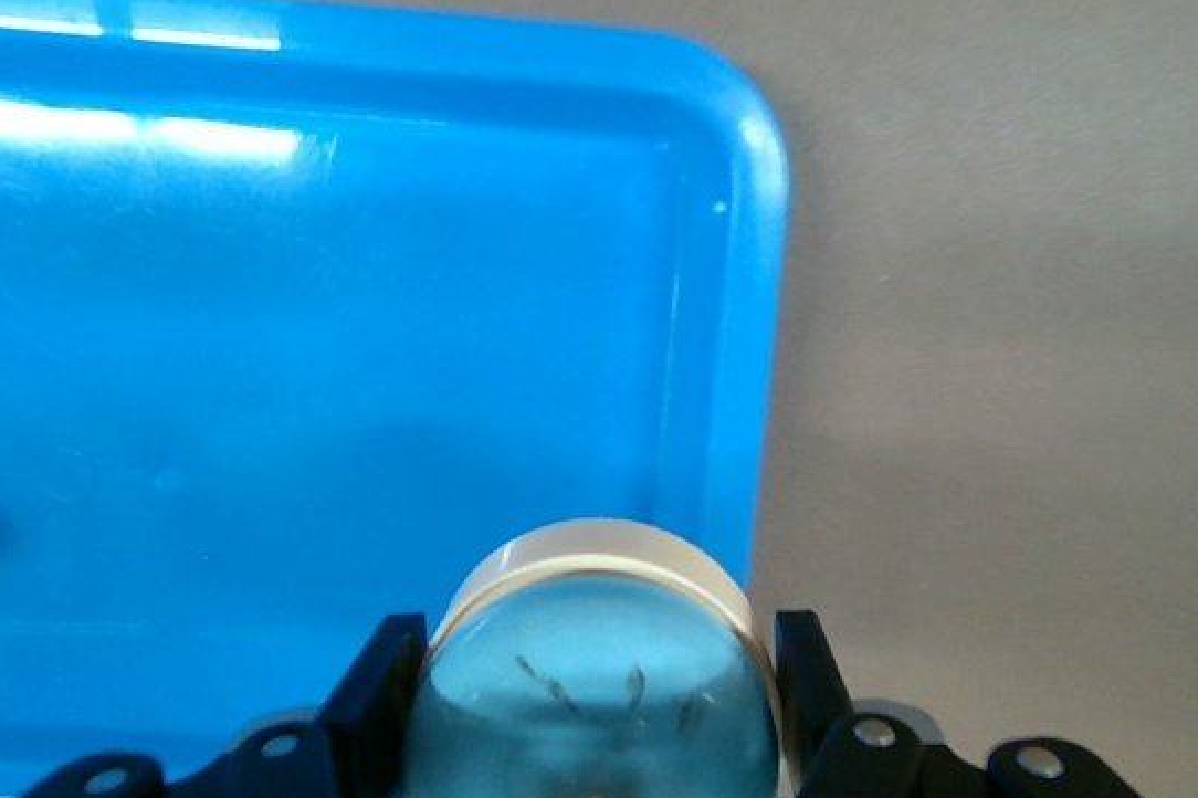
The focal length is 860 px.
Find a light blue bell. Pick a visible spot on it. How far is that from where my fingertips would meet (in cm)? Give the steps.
Where the fingertips would meet: at (598, 646), depth: about 16.4 cm
Light blue bell: at (584, 728), depth: about 11.8 cm
Forward = object depth - fingertip depth = 11.8 - 16.4 = -4.6 cm
Right of the fingertips: about 0.1 cm
Down from the fingertips: about -0.5 cm
Straight-line distance = sqrt(forward^2 + right^2 + down^2) = sqrt((-4.6)^2 + 0.1^2 + (-0.5)^2) = 4.6 cm
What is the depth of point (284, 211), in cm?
23.3
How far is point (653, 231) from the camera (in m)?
0.236
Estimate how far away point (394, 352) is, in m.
0.241
